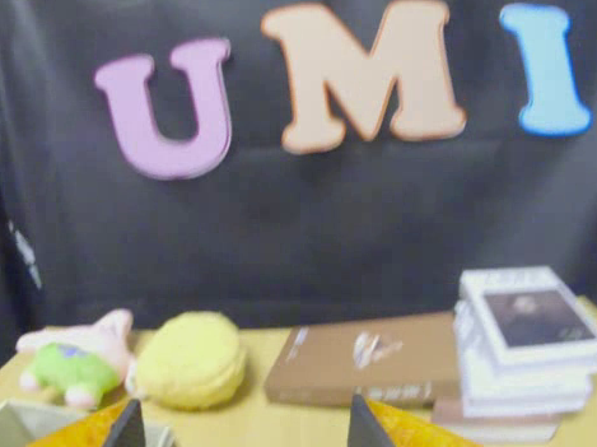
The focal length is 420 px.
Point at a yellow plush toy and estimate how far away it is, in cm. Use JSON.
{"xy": [185, 375], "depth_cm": 51.7}
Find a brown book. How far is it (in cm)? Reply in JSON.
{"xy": [377, 358], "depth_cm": 51.4}
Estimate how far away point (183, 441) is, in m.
0.474
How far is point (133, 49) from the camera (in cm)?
80.8
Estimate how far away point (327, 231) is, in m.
0.838
